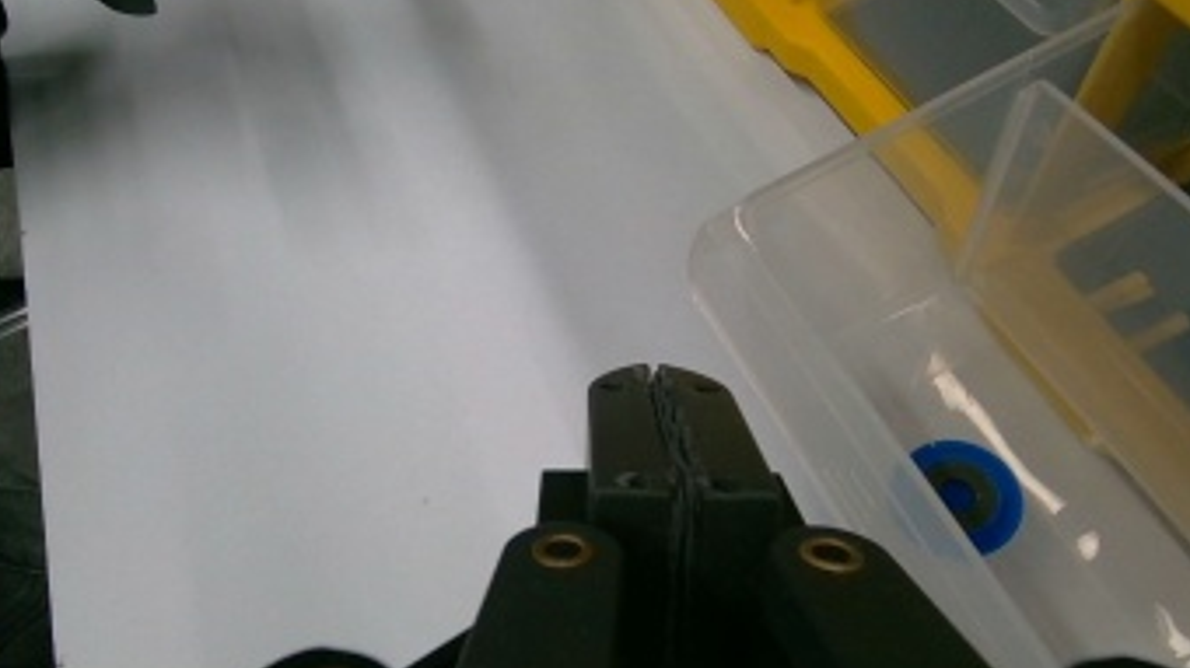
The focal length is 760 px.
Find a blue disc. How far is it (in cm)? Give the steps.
Pixel: (971, 480)
Opposite edges: (943, 442), (1013, 535)
Size in pixels = sqrt((1013 - 943)^2 + (535 - 442)^2) = 116 px
Actual size ≈ 2.7 cm
Distance = focal length * actual size / size in pixels = 760 * 2.7 / 116 = 17.7 cm
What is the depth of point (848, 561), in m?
0.071
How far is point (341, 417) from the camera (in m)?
0.269
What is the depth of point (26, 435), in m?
0.342
